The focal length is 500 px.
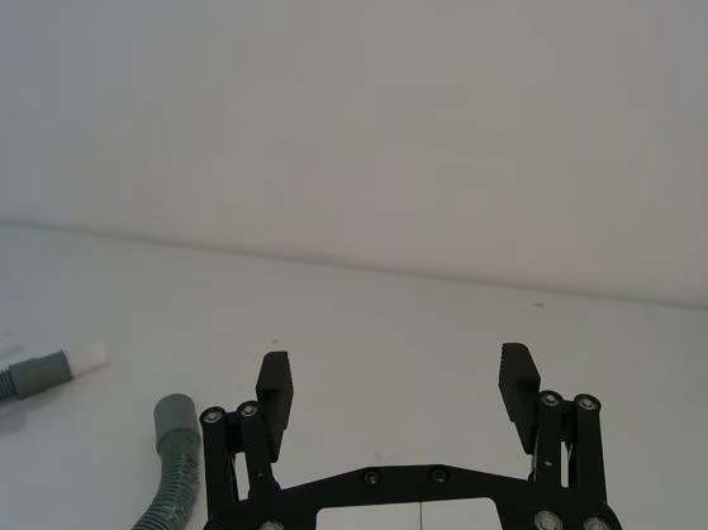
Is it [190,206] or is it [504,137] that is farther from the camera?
[190,206]

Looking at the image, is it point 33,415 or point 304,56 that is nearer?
point 33,415

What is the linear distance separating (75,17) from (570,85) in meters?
0.556

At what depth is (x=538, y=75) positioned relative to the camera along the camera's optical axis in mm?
494

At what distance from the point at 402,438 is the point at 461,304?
0.596ft

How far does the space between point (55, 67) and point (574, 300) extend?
66.5cm

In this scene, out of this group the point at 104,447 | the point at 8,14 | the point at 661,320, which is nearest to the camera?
the point at 104,447

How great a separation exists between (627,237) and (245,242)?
47.3 centimetres

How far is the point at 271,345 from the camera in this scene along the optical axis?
1.464ft

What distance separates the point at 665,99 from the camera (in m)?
0.479

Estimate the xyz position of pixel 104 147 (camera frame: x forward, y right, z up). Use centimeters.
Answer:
(65.6, -32.3, 15.3)

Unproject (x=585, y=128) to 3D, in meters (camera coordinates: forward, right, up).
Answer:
(0.508, 0.243, 0.144)

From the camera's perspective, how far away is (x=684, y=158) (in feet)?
1.641

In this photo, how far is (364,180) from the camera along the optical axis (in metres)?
0.593

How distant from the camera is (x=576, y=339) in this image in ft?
1.535

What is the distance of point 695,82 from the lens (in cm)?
46.7

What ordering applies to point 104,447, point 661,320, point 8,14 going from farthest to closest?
point 8,14
point 661,320
point 104,447

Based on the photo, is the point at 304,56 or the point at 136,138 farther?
the point at 136,138

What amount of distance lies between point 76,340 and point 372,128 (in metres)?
0.364

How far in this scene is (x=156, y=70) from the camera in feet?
1.933

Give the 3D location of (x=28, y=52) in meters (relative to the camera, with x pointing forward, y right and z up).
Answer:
(0.613, -0.393, 0.258)

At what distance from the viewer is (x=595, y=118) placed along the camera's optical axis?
50.1 cm

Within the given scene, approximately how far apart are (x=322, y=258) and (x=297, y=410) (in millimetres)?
276
